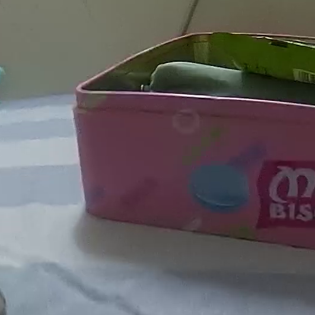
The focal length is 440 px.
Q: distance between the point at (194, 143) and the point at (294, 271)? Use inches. 3.1 inches
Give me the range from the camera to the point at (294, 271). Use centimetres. 20.5 centimetres
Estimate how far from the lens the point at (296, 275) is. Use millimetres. 202 millimetres
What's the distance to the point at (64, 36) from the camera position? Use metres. 0.537 metres
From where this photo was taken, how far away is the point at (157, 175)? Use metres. 0.228 metres
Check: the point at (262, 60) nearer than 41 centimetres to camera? Yes
